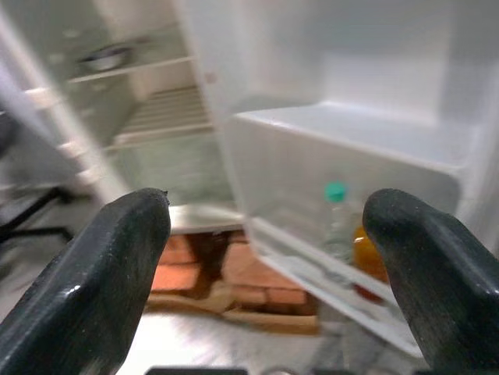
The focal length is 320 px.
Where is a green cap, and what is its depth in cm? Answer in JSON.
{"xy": [335, 191], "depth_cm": 46.0}
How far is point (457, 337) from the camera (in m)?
0.064
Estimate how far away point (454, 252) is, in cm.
6.5
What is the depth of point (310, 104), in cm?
43.2
